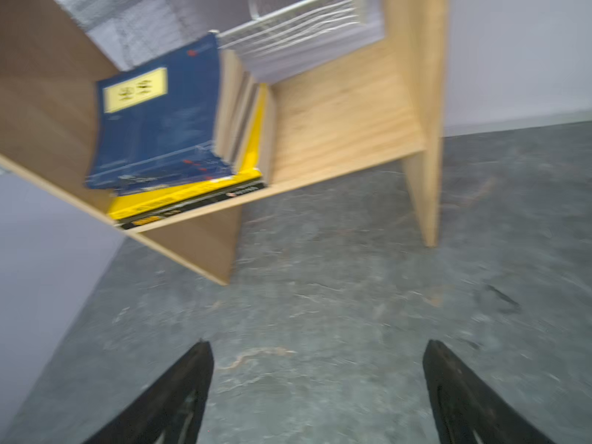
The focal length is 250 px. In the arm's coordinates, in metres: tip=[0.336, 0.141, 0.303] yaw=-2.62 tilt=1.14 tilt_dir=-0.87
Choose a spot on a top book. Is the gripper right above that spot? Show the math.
Top book: pixel (168, 105)
Where the gripper would land: (396, 394)
Offset right in the picture ≈ -0.171 m
Offset up in the picture ≈ 0.241 m
Picture right, in the arm's axes = (cos(yaw), sin(yaw)) = (cos(-2.62), sin(-2.62)) = (-0.867, -0.498)
Picture up, in the arm's axes = (-sin(yaw), cos(yaw)) = (0.498, -0.867)
Move = offset right * picture right + offset up * picture up = -0.171 * (-0.867, -0.498) + 0.241 * (0.498, -0.867) = (0.268, -0.124) m
New position = tip + move = (0.336, 0.141) + (0.268, -0.124) = (0.604, 0.017) m
Distance to move = sqrt(0.268^2 + (-0.124)^2) = 0.295 m
Lined up (within 0.02 m)? 0.295 >= 0.02, so no
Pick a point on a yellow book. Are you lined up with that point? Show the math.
Yellow book: pixel (126, 205)
Where the gripper would land: (396, 394)
Offset right in the picture ≈ -0.263 m
Offset up in the picture ≈ 0.174 m
Picture right, in the arm's axes = (cos(yaw), sin(yaw)) = (cos(-2.62), sin(-2.62)) = (-0.867, -0.498)
Picture up, in the arm's axes = (-sin(yaw), cos(yaw)) = (0.498, -0.867)
Move = offset right * picture right + offset up * picture up = -0.263 * (-0.867, -0.498) + 0.174 * (0.498, -0.867) = (0.315, -0.020) m
New position = tip + move = (0.336, 0.141) + (0.315, -0.020) = (0.651, 0.121) m
Distance to move = sqrt(0.315^2 + (-0.020)^2) = 0.316 m
Lined up (within 0.02 m)? 0.316 >= 0.02, so no
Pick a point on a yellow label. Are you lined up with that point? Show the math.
Yellow label: pixel (146, 87)
Where the gripper would land: (396, 394)
Offset right in the picture ≈ -0.205 m
Offset up in the picture ≈ 0.276 m
Picture right, in the arm's axes = (cos(yaw), sin(yaw)) = (cos(-2.62), sin(-2.62)) = (-0.867, -0.498)
Picture up, in the arm's axes = (-sin(yaw), cos(yaw)) = (0.498, -0.867)
Move = offset right * picture right + offset up * picture up = -0.205 * (-0.867, -0.498) + 0.276 * (0.498, -0.867) = (0.315, -0.137) m
New position = tip + move = (0.336, 0.141) + (0.315, -0.137) = (0.651, 0.004) m
Distance to move = sqrt(0.315^2 + (-0.137)^2) = 0.344 m
Lined up (within 0.02 m)? 0.344 >= 0.02, so no
